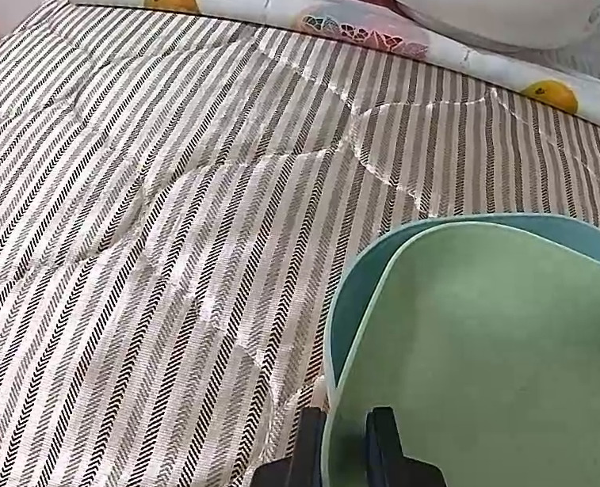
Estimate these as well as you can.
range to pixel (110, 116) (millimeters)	233
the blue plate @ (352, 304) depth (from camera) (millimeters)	140
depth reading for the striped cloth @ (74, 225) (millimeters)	192
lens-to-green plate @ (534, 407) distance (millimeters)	140
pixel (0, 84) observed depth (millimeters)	246
